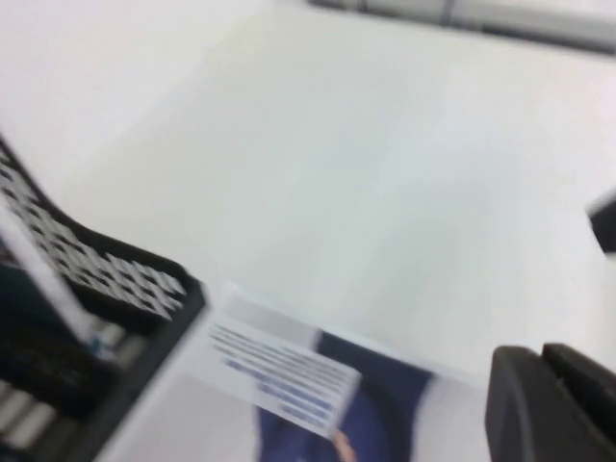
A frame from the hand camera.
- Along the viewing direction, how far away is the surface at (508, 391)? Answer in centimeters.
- 9.7 centimeters
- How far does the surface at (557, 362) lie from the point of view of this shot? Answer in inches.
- 4.0 inches
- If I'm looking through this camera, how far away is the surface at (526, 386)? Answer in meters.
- 0.091 meters
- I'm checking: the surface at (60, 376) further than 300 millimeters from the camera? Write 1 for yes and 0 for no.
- 1
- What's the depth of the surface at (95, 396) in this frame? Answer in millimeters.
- 354 millimeters
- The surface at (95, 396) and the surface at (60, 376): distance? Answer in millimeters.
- 30 millimeters
